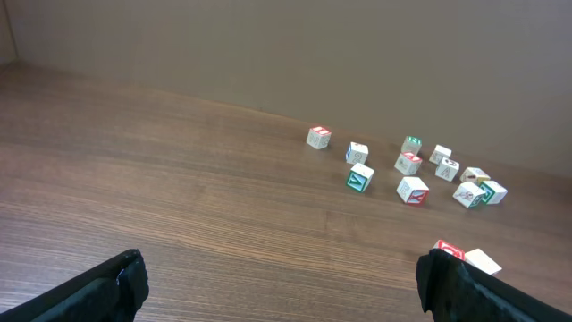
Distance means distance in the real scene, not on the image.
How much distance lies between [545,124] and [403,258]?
521 mm

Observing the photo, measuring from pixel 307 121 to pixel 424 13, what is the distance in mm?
289

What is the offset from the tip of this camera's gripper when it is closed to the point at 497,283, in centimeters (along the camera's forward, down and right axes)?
(-2.7, -0.5, 5.1)

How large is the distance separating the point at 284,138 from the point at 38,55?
525 mm

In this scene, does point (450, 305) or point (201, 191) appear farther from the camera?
point (201, 191)

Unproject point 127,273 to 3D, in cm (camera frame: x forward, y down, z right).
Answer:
(8.5, 3.3, -4.7)

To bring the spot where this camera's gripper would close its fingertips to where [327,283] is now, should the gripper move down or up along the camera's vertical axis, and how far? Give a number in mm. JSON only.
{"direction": "down", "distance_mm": 90}

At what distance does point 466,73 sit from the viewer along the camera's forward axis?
0.560 meters

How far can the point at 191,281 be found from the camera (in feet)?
0.876

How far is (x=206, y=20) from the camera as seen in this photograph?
53.0 centimetres

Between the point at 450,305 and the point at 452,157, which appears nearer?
the point at 450,305

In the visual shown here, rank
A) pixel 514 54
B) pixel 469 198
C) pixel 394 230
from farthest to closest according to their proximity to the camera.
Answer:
pixel 514 54 → pixel 469 198 → pixel 394 230

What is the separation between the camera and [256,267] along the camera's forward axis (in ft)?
0.961

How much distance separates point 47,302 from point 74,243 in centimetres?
26.5

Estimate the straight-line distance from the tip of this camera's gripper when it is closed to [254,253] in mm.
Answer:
224

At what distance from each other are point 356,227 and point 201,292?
0.204m

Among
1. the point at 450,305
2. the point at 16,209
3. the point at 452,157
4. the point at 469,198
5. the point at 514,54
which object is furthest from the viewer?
the point at 452,157

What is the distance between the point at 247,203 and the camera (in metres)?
0.369

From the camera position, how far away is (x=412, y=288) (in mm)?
311

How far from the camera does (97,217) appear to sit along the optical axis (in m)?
0.303

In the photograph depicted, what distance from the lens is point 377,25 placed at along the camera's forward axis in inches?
20.53

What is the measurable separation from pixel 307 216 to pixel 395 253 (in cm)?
11.4

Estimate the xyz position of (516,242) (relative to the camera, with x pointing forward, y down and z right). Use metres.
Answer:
(0.418, 0.118, 0.333)

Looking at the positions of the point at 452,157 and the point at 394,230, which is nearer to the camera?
the point at 394,230

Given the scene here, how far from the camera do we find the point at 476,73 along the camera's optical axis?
559 mm

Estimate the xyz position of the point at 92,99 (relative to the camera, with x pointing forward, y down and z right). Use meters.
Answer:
(0.508, -0.110, -0.344)

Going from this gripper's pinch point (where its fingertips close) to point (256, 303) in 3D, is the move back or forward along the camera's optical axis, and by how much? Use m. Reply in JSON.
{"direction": "forward", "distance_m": 0.167}
